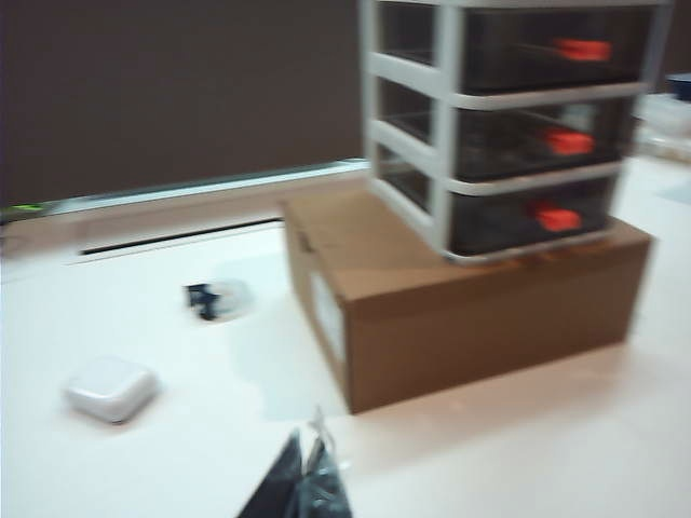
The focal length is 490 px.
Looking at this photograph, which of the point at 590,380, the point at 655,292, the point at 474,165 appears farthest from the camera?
the point at 655,292

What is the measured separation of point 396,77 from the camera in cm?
34.1

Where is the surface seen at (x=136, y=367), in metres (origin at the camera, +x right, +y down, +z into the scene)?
(-0.150, 0.074, 0.340)

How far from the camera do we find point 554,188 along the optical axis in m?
0.311

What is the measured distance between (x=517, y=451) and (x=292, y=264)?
0.768 ft

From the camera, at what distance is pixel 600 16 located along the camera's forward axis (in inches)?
10.55

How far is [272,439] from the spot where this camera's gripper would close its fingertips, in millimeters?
232

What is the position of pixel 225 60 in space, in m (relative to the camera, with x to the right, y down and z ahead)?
(-0.162, -0.250, 0.617)

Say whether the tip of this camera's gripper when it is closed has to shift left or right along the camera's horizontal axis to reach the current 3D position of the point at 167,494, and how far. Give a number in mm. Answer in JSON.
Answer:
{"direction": "left", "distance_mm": 96}

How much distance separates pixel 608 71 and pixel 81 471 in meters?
0.387

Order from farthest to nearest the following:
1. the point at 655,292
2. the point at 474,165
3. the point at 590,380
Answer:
the point at 655,292
the point at 590,380
the point at 474,165

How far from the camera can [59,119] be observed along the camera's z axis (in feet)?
1.910

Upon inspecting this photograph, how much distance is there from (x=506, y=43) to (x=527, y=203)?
9.8cm

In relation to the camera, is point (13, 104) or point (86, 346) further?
point (13, 104)

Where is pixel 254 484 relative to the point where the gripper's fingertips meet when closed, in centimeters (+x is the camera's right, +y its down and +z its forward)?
(-4.8, 9.1, 18.8)

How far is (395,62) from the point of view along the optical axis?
34.0 centimetres

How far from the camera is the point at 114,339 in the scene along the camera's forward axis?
402 mm

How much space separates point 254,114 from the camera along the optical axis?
661mm

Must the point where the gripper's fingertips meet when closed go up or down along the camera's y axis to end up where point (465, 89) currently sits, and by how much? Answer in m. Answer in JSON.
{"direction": "up", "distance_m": 0.132}

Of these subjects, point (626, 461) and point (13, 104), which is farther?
point (13, 104)

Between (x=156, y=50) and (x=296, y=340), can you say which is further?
(x=156, y=50)

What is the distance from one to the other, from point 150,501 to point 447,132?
0.882 feet

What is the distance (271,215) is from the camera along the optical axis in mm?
618

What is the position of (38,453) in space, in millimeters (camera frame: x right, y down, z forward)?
(-195, 120, 303)

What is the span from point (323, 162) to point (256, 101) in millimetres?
131

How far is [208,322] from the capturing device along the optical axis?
0.420 metres

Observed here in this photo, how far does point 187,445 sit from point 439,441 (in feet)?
0.517
